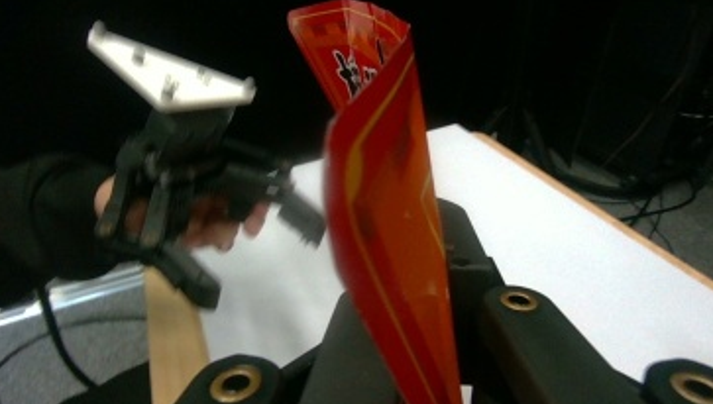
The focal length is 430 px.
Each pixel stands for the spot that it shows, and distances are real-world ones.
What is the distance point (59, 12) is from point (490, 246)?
100.9cm

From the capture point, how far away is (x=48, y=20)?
3.078ft

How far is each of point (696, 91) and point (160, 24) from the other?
1706 millimetres

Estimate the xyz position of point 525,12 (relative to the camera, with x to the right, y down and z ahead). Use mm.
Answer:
(577, -646, 1437)

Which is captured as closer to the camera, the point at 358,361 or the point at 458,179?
the point at 358,361

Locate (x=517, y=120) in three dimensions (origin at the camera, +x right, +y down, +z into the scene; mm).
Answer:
(633, -319, 1650)

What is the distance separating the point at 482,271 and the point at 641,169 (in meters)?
1.787

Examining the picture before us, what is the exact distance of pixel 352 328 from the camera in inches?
2.63

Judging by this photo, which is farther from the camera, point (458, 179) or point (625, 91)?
point (625, 91)

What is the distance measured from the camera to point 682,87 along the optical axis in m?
1.291

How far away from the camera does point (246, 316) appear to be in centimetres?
44.8

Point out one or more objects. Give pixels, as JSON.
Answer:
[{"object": "bag", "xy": [383, 204]}]

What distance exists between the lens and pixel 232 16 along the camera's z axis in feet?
3.637

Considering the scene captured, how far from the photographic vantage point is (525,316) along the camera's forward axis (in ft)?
0.216

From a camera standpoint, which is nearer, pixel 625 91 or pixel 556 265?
pixel 556 265

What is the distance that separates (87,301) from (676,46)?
1.968 m

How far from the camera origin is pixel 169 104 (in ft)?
0.823

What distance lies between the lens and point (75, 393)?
110.9cm
